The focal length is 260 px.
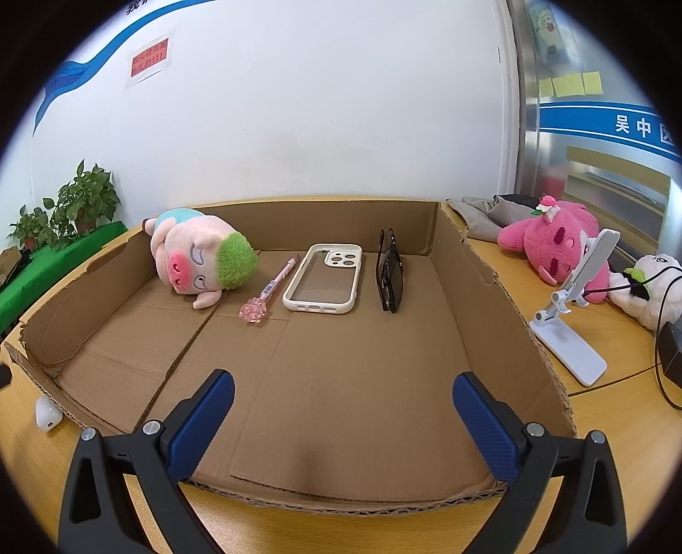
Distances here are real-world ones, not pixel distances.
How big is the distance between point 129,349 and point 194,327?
8.3cm

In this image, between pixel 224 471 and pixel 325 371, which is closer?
pixel 224 471

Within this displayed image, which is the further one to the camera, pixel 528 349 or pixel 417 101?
pixel 417 101

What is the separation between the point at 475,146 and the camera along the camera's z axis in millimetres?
701

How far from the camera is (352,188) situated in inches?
32.51

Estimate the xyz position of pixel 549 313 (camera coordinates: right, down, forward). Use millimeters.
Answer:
(224, 20, 219)

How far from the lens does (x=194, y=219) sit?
268mm

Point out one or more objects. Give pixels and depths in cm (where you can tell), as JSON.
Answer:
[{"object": "white plush", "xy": [652, 290]}, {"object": "white phone stand", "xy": [574, 353]}, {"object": "pink pig plush", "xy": [200, 260], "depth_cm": 25.3}, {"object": "pink pen", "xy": [268, 290], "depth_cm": 28.6}, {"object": "white earbud case", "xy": [46, 413]}, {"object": "shallow cardboard box", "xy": [481, 272], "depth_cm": 19.3}]

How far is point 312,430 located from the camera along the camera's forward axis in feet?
0.510

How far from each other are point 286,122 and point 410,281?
72.6 cm

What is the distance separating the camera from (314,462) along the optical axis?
13.5 centimetres

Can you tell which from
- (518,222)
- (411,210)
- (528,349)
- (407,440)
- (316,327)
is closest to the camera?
(528,349)

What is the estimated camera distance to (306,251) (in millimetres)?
398

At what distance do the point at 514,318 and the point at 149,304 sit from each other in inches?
15.14

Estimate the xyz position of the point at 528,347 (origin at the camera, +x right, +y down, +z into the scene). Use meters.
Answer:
(0.104, 0.029, 0.118)

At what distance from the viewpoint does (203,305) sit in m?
0.266

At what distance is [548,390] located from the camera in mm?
93

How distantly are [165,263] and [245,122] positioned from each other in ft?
2.318
